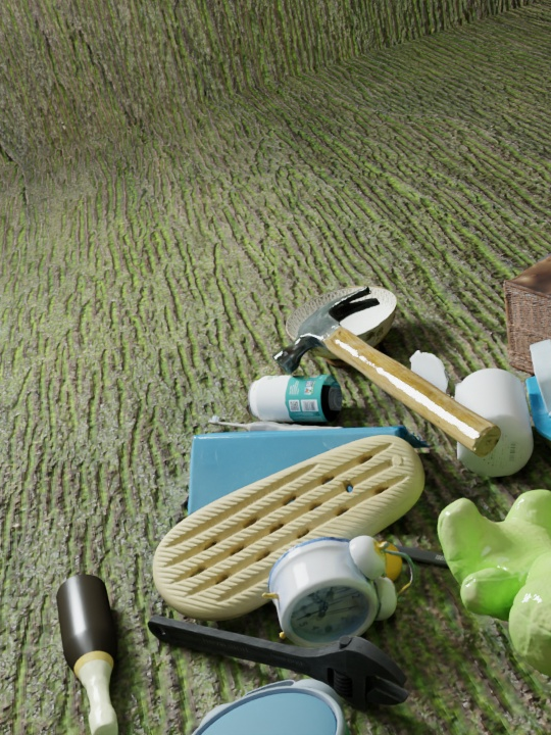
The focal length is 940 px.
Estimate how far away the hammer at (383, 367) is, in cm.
97.3
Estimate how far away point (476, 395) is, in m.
0.92
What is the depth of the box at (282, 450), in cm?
97.1
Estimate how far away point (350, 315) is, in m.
1.16
